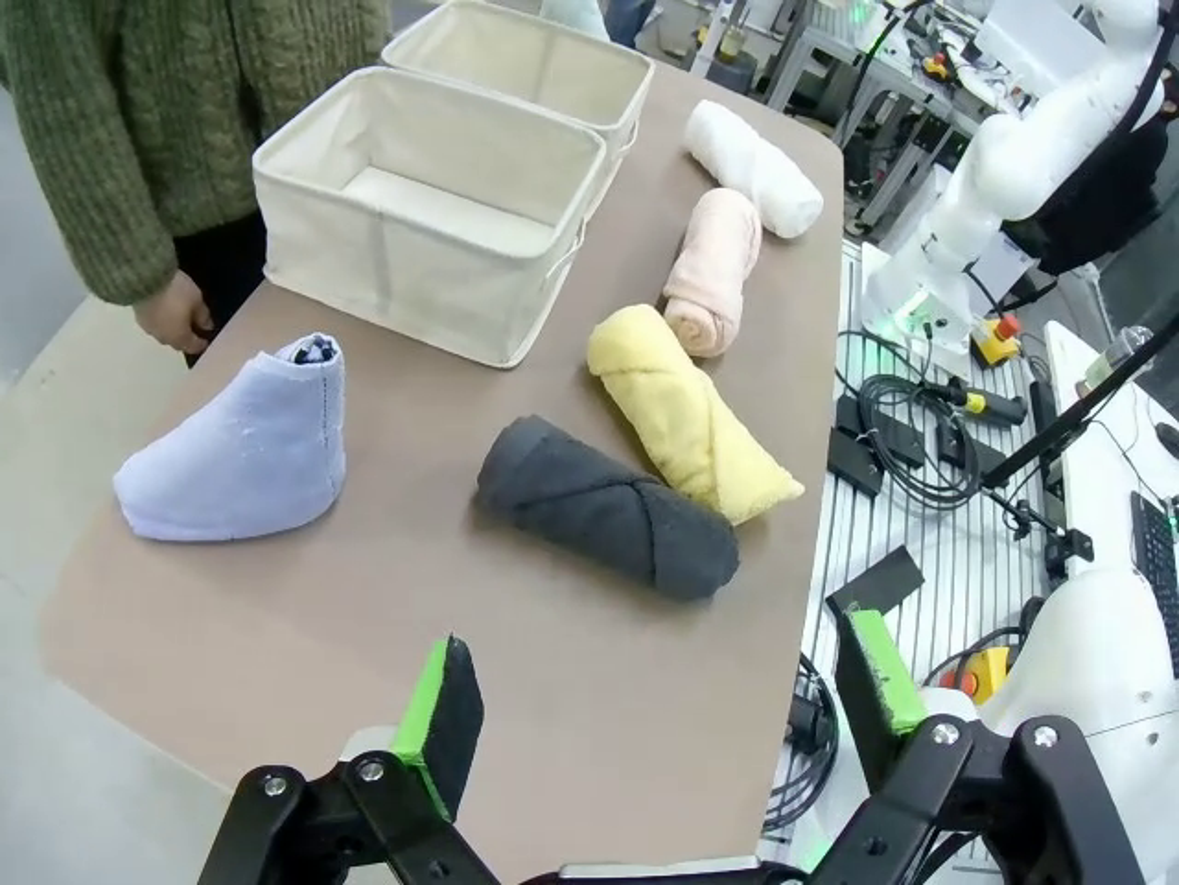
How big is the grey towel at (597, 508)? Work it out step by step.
Real span ≈ 20.7 cm
Edges: (489, 451), (730, 578)
Span in pixels = √((730 - 489)² + (578 - 451)²) = 272 px
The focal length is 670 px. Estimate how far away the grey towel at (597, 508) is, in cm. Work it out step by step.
Depth = focal length × real span / span in pixels = 670 × 20.7 / 272 = 51.0 cm
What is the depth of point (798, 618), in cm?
56.5
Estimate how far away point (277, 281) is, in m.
0.586
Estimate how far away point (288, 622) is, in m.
0.455
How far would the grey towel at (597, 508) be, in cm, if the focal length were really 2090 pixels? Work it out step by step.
Depth = focal length × real span / span in pixels = 2090 × 20.7 / 272 = 159.1 cm
